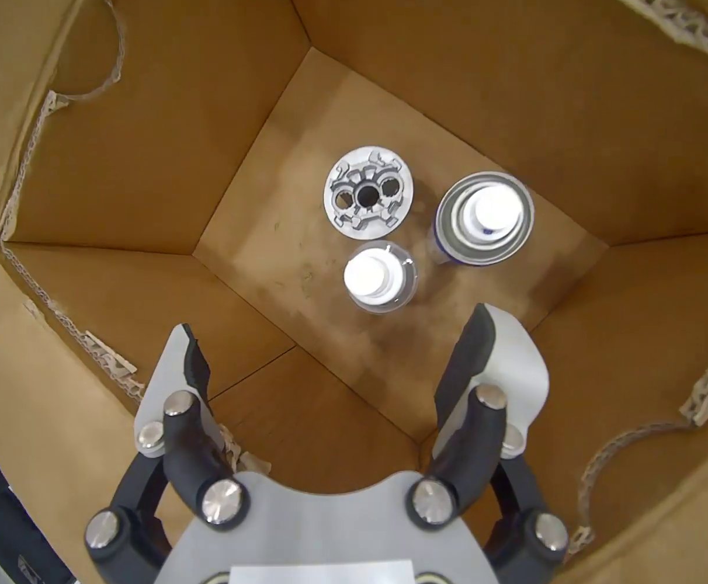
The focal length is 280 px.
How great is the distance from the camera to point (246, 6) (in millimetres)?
166

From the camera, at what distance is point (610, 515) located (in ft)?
0.292

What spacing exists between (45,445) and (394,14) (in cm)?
27.5

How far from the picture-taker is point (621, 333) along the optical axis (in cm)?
14.0

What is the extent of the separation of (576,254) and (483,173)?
12.4 cm

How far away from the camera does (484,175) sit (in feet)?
0.456

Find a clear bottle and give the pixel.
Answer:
(381,277)

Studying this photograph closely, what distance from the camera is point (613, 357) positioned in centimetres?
13.5

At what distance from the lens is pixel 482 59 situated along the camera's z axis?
12.9 centimetres

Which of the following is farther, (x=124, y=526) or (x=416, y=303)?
(x=416, y=303)

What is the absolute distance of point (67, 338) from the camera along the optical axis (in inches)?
4.75

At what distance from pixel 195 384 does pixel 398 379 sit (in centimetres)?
18.5

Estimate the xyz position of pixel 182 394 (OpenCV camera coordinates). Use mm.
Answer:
(-52, 32, 81)

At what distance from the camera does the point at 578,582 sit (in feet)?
0.274

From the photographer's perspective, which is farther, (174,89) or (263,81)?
(263,81)

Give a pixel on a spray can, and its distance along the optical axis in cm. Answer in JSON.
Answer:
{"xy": [486, 218], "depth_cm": 12.1}

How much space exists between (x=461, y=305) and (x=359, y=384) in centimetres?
11.0

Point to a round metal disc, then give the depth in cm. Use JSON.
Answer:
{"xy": [369, 193], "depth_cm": 18.4}

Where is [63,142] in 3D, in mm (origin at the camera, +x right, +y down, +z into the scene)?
(-153, -79, 133)

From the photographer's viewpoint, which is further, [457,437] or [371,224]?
[371,224]
